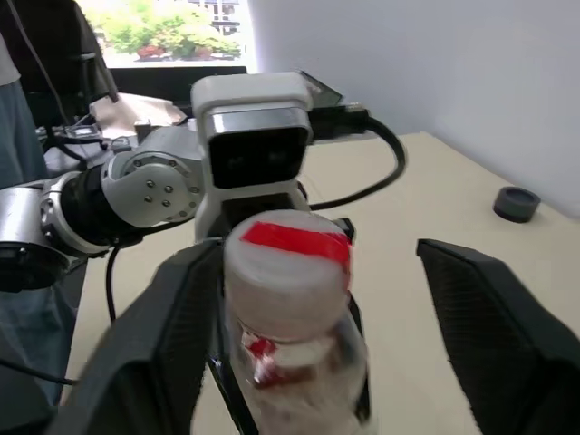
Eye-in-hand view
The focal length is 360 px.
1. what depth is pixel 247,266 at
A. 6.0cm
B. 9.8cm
B.
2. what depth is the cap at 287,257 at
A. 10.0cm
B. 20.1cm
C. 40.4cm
A.
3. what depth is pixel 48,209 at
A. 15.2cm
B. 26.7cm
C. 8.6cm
B.
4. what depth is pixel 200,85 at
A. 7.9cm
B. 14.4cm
B.
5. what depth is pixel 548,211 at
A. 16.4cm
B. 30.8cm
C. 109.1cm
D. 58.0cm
D.
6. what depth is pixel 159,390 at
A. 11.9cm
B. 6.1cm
B.
